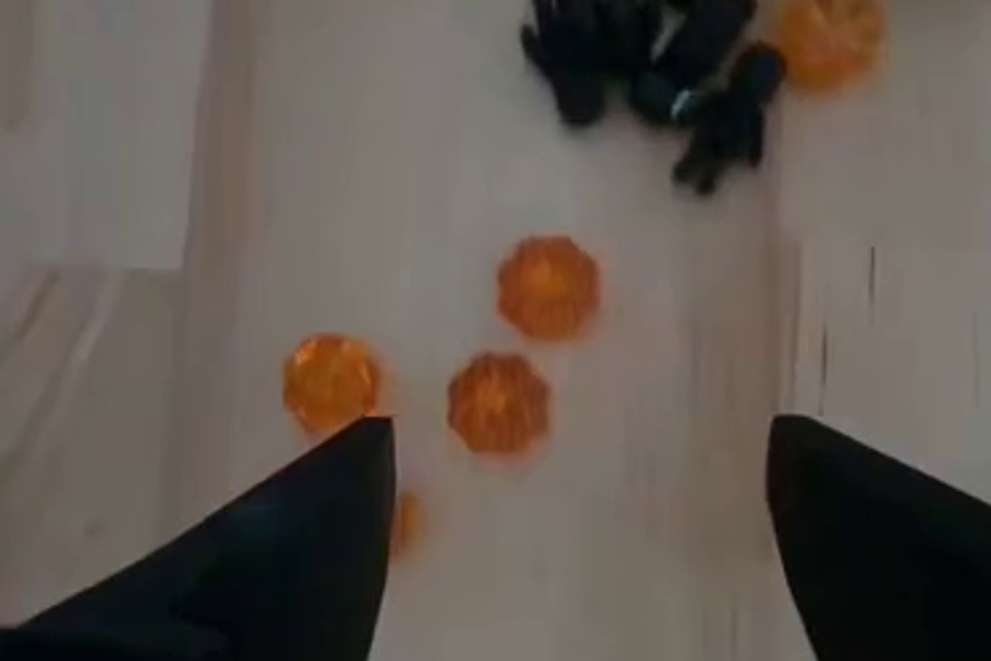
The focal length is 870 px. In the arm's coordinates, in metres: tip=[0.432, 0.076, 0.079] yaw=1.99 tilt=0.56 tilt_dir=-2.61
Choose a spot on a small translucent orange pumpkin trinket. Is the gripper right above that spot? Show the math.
Small translucent orange pumpkin trinket: pixel (500, 394)
Spot straight below the gripper: (559, 464)
Gap right in the image ≈ -0.013 m
Gap up in the image ≈ 0.015 m
Image right, in the arm's axes = (cos(yaw), sin(yaw)) = (cos(1.99), sin(1.99)) = (-0.407, 0.913)
Image up, in the arm's axes = (-sin(yaw), cos(yaw)) = (-0.913, -0.407)
Move = gap right × image right + gap up × image up = -0.013 × (-0.407, 0.913) + 0.015 × (-0.913, -0.407) = (-0.008, -0.018) m
New position = tip + move = (0.432, 0.076) + (-0.008, -0.018) = (0.424, 0.058) m
Length of the move = √((-0.008)² + (-0.018)²) = 0.01970 m
Lined up (within 0.02 m)? 0.01970 < 0.02, so yes
